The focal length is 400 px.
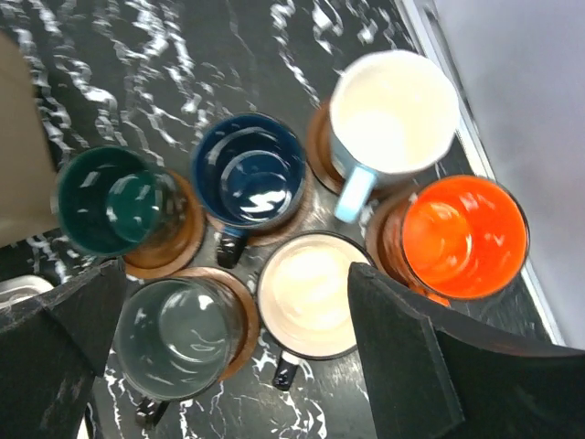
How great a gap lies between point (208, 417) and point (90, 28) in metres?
0.42

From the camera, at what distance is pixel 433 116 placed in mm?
270

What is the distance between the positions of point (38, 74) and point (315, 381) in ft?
1.42

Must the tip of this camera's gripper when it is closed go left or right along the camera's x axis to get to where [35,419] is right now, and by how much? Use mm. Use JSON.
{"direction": "left", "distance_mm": 35}

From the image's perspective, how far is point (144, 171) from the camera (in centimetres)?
34.6

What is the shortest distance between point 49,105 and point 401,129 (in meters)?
0.36

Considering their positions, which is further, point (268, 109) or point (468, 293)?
point (268, 109)

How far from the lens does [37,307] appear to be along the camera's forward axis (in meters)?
0.09

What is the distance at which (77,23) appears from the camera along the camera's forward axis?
0.41 m

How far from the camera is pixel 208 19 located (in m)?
0.41

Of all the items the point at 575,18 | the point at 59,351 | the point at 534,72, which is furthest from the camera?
the point at 534,72

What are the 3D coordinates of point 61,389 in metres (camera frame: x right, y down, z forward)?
(-0.058, 0.043, 0.093)

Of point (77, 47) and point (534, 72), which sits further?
point (77, 47)

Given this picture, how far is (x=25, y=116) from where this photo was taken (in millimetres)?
361

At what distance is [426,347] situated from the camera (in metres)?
0.09

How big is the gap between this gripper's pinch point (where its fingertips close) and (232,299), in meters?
0.20

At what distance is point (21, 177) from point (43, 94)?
138mm

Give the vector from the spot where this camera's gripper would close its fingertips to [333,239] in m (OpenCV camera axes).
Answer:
(0.050, -0.005, 0.131)

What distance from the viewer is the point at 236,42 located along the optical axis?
0.41m

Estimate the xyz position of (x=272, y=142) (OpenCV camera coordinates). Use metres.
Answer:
(-0.018, -0.066, 0.338)

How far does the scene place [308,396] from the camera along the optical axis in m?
0.37

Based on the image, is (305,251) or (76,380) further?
(305,251)

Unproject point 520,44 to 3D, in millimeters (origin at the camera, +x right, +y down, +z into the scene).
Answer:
(178, -137, 328)

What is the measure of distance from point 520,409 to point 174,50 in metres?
0.43

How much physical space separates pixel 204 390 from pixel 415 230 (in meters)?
0.22

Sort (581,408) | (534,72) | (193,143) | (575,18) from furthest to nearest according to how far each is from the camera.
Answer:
(193,143)
(534,72)
(575,18)
(581,408)

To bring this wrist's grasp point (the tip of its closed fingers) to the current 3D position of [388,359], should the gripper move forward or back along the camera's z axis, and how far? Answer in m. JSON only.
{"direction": "back", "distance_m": 0.040}
